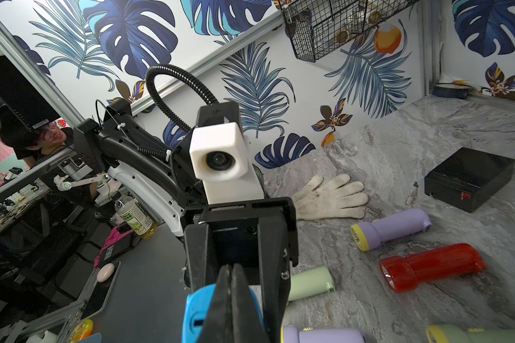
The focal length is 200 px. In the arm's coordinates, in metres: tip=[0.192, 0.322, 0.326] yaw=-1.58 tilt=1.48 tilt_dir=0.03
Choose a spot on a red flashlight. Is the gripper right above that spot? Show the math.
Red flashlight: pixel (449, 261)
Going straight down, the gripper lands at: (259, 309)
Offset right in the image ~ 0.199 m
Offset up in the image ~ 0.126 m
Image right, in the arm's axes = (cos(yaw), sin(yaw)) = (cos(-1.58), sin(-1.58)) = (-0.009, -1.000)
Image up, in the arm's axes = (-sin(yaw), cos(yaw)) = (1.000, -0.009)
Move = offset right * image right + offset up * image up = 0.199 * (-0.009, -1.000) + 0.126 * (1.000, -0.009) = (0.124, -0.200) m
Target = tip + move = (0.192, 0.322) + (0.124, -0.200) = (0.316, 0.122) m
Length of the move = sqrt(0.124**2 + (-0.200)**2) = 0.235 m
Lined up (within 0.02 m)? 0.235 >= 0.02, so no
